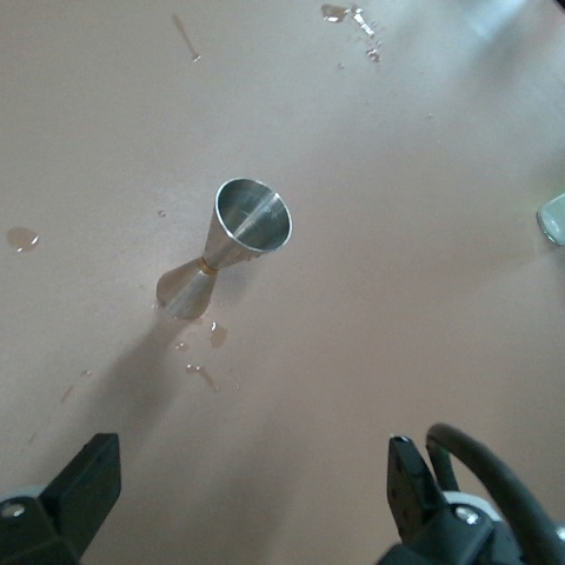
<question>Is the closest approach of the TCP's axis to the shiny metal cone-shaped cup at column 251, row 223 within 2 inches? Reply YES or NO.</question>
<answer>NO.</answer>
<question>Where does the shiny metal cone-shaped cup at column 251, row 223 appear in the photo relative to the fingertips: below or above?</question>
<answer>The shiny metal cone-shaped cup at column 251, row 223 appears above the fingertips in the photo.</answer>
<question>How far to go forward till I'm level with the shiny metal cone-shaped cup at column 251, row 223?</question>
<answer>The shiny metal cone-shaped cup at column 251, row 223 is 11.8 centimeters ahead.</answer>
